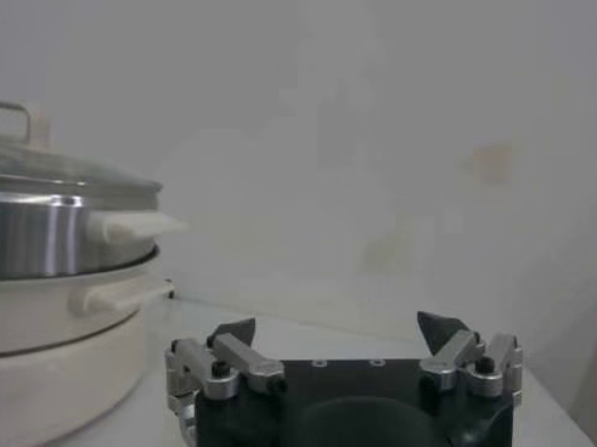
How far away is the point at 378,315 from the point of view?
0.67 meters

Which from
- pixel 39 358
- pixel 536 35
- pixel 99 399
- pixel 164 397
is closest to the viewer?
pixel 39 358

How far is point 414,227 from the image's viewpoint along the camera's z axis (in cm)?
64.3

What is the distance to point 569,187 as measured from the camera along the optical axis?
1.952ft

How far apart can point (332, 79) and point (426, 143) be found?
7.20 inches

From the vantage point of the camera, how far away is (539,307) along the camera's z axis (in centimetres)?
61.9

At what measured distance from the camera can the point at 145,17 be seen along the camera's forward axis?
2.374 feet

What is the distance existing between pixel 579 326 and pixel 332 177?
464 mm

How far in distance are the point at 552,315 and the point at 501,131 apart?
30.5cm

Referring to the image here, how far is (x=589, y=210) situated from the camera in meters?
0.59

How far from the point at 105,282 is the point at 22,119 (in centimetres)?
62.8

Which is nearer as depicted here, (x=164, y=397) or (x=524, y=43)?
(x=164, y=397)

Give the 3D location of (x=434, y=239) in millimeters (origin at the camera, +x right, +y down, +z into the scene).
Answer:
(222, 27, 639)

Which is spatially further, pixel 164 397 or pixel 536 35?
pixel 536 35

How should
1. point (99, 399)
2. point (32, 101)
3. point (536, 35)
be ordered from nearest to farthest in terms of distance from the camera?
point (99, 399), point (536, 35), point (32, 101)

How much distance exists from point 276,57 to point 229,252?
336 mm

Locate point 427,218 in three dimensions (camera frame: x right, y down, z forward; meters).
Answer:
(0.209, -0.009, 0.638)

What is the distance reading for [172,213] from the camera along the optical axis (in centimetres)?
72.7

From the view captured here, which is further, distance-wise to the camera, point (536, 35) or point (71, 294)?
point (536, 35)

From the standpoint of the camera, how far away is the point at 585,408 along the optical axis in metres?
0.62

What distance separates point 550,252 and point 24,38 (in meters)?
1.00

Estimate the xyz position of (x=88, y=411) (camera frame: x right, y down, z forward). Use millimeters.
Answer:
(-185, 165, 357)

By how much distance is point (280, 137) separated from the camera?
0.68 metres
